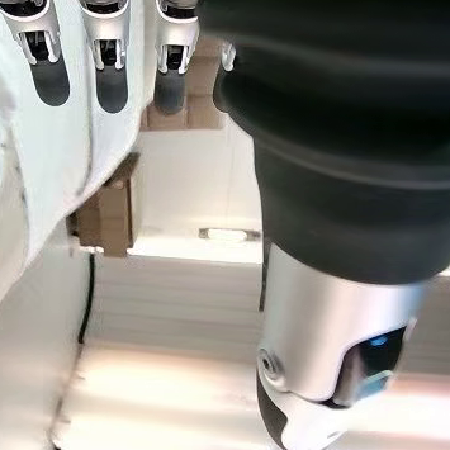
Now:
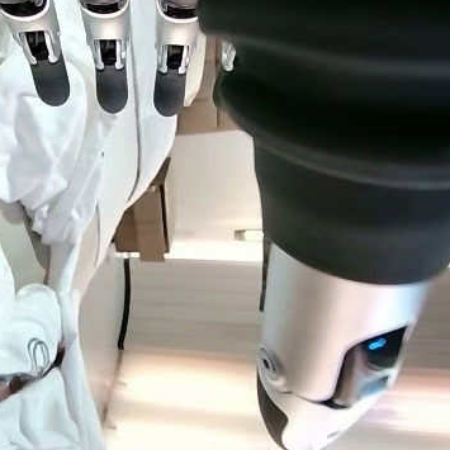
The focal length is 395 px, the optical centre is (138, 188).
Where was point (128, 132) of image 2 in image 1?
[75, 126]
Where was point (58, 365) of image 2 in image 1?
out of view
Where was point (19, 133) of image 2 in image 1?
out of view
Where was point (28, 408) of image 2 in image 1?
out of view
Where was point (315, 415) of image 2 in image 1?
on the gripper
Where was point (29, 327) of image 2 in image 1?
out of view
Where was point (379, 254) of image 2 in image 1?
on the gripper
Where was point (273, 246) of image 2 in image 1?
on the gripper
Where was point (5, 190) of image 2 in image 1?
out of view
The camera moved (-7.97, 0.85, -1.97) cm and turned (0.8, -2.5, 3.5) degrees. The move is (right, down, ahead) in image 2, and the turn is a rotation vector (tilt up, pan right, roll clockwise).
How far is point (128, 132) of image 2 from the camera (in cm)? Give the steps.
Same point in image 1: (75, 126)
Lens distortion: small
With the camera's turn undone = (75, 126) rotated by (-0.8, 2.5, -3.5) degrees = (89, 135)
Shift in x = 89 − 128 = -39 px
Pixels from centre = 89 − 138 = -49 px
Depth = (focal length × move right − pixels from centre × move ahead) / shift = (395 × (-7.97) − (-49) × (-1.97)) / (-39) = (-3148.15 − 96.53) / (-39) = -3244.68 / (-39) = 83.2 cm
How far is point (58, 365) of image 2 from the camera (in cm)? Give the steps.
Same point in image 1: out of view, so can't triangulate
Depth ≈ 37.4 cm
